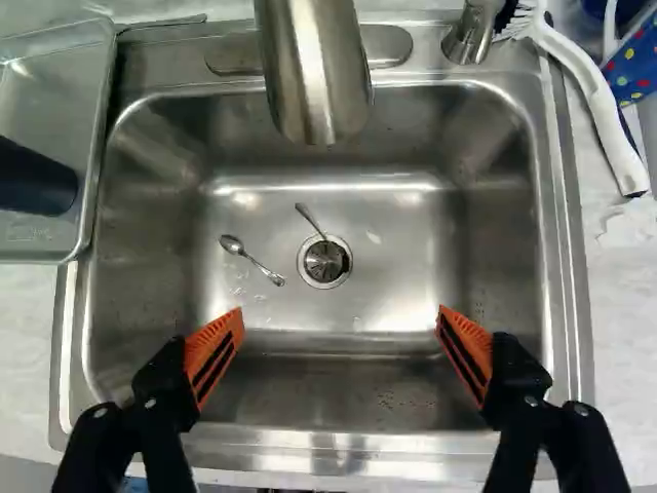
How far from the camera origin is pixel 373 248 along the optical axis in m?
0.504

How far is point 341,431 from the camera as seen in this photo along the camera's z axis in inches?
10.66

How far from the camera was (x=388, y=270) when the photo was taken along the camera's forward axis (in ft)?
1.636

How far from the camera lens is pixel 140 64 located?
0.321 m

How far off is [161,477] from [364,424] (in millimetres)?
252

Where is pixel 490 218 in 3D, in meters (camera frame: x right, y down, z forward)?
(0.233, -0.060, 0.372)

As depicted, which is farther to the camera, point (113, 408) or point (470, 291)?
point (470, 291)

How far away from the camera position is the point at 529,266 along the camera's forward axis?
0.291m

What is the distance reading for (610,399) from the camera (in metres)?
0.256

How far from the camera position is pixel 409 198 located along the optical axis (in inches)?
19.66

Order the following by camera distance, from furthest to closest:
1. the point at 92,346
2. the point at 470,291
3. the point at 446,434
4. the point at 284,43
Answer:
the point at 470,291 → the point at 92,346 → the point at 446,434 → the point at 284,43

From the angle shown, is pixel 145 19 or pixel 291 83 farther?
pixel 145 19

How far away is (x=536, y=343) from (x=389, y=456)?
20.9 cm

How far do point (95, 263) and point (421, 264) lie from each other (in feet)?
1.669

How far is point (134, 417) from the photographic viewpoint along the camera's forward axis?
0.333 ft

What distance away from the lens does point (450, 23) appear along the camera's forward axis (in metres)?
0.301

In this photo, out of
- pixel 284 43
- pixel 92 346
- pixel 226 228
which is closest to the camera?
pixel 284 43

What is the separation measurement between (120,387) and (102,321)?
0.291 ft

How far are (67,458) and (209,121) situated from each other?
407 mm

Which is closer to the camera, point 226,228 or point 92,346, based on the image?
point 92,346

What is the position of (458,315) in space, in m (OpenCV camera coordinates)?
(0.077, 0.037, 0.157)

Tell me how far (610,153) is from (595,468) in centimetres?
35.2

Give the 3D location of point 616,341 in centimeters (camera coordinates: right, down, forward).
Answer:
(30.7, 9.2, 26.0)
